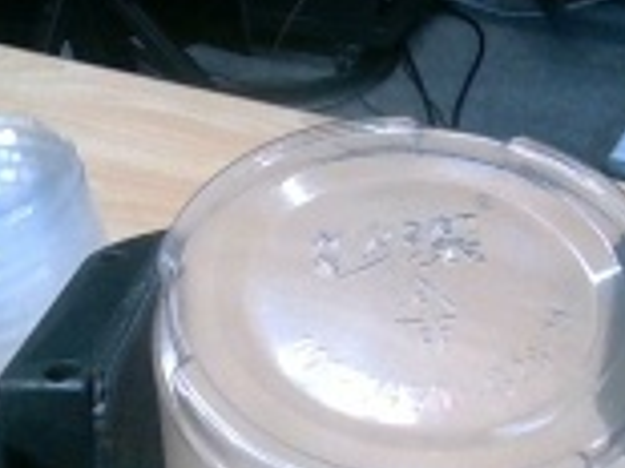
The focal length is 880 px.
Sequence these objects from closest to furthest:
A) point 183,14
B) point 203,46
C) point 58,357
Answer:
point 58,357 → point 183,14 → point 203,46

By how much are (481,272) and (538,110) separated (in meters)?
1.649

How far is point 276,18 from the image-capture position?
1674 millimetres

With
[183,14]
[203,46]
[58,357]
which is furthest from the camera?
[203,46]

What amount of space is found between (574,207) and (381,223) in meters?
0.020

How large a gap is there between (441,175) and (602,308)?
22 mm

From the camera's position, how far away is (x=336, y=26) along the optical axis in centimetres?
167.6

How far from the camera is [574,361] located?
7.8 centimetres

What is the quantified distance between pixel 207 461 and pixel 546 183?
0.045m

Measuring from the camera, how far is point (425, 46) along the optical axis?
6.254 feet

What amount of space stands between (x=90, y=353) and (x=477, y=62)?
183.3cm

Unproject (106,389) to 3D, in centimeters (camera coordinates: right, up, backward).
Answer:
(-1.7, -1.3, -7.0)

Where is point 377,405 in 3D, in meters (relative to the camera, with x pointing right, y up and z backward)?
(0.006, -0.015, -0.075)

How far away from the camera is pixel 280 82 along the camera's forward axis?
5.865 ft

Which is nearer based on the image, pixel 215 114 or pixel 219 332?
pixel 219 332

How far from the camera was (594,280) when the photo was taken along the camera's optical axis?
0.084 m

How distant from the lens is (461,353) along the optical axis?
7.9 cm

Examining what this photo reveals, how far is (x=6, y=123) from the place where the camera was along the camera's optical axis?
0.197m

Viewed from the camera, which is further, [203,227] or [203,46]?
[203,46]

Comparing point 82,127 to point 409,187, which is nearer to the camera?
point 409,187

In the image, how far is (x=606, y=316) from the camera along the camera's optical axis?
81mm

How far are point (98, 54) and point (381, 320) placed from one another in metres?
1.650

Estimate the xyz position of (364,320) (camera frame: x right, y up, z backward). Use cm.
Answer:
(0.5, -0.8, -8.2)
